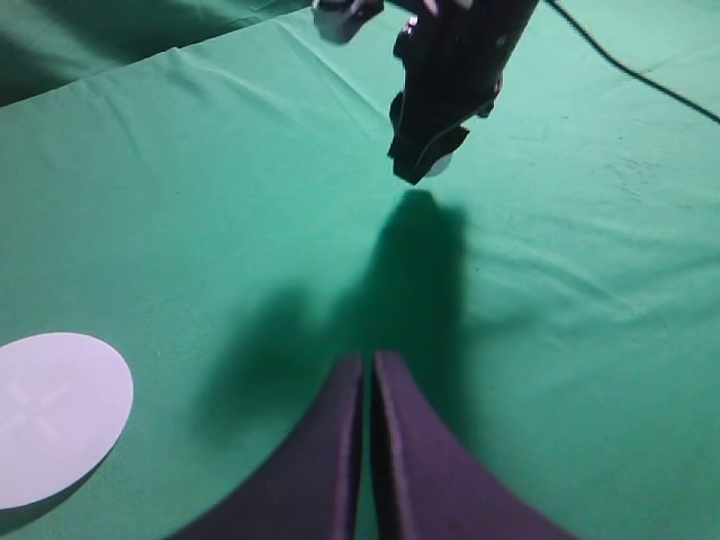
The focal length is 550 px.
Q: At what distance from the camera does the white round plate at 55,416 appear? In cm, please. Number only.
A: 34.6
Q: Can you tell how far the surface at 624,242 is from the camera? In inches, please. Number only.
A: 16.2
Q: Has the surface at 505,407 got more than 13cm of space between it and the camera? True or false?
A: true
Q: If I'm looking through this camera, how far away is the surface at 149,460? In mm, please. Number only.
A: 329
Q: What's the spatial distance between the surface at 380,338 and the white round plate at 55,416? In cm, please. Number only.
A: 20.9
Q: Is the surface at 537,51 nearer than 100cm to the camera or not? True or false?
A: true
